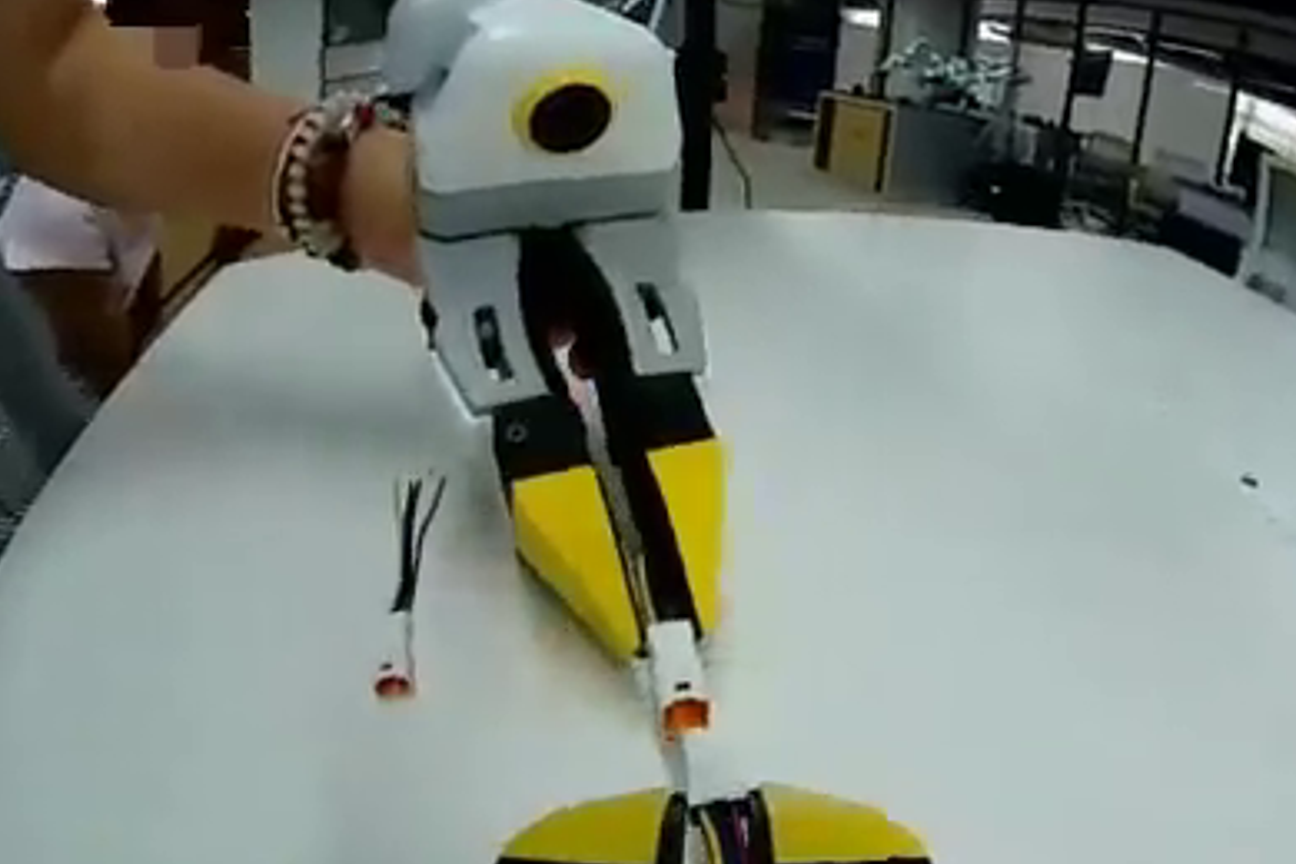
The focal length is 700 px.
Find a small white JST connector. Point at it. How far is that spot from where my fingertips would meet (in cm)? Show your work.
Where the fingertips would meet: at (757, 772), depth ≈ 12.8 cm
Small white JST connector: at (669, 643), depth ≈ 16.8 cm
Forward = object depth − fingertip depth = 16.8 − 12.8 = 4.0 cm
Right of the fingertips ≈ -1.9 cm
Down from the fingertips ≈ -1.7 cm
Distance = √(forward² + right² + down²) = √(4.0² + (-1.9)² + (-1.7)²) = 4.7 cm
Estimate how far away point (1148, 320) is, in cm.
49.8
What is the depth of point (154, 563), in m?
0.202
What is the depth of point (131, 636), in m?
0.172
